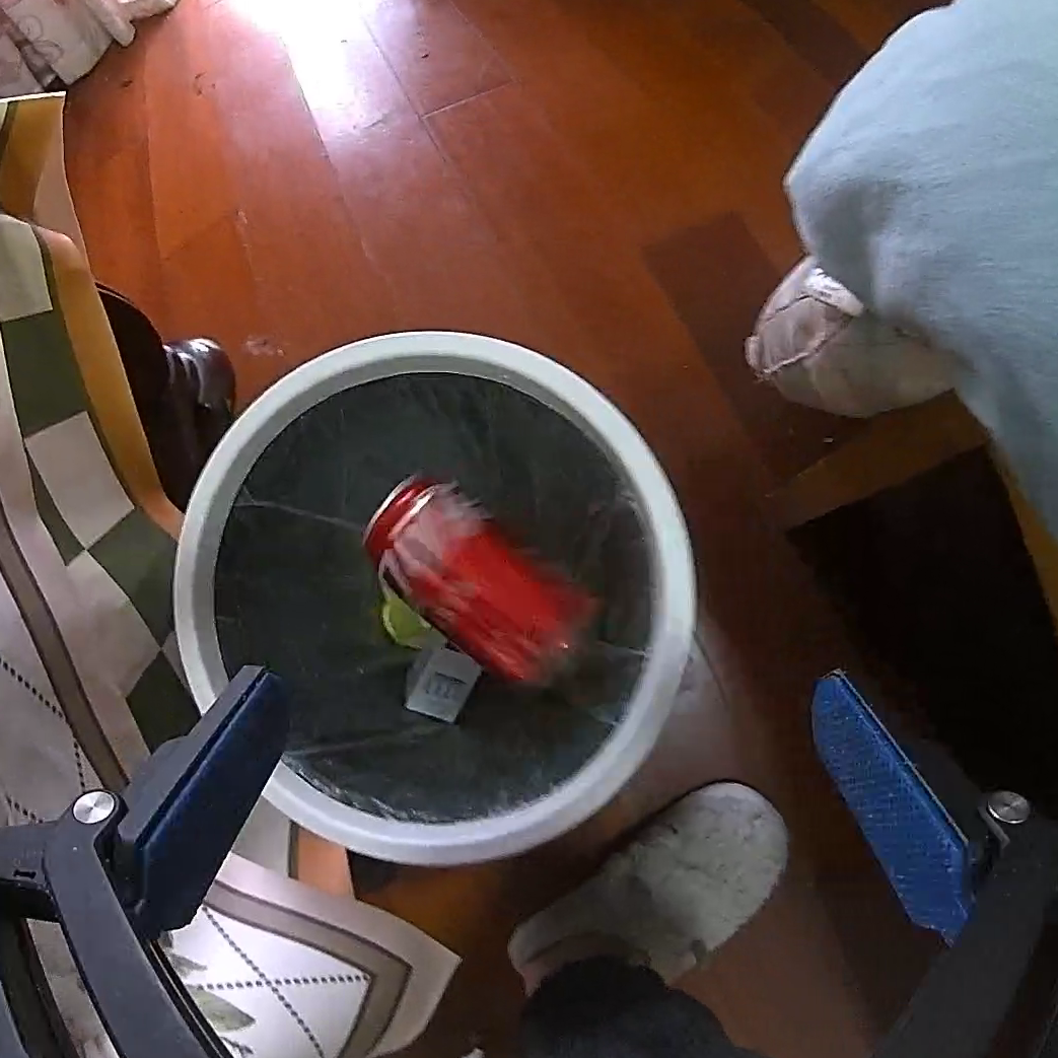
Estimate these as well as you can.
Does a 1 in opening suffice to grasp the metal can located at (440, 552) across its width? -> No
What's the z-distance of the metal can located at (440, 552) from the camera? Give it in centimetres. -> 32.8 cm
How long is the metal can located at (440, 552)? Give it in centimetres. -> 13.1 cm
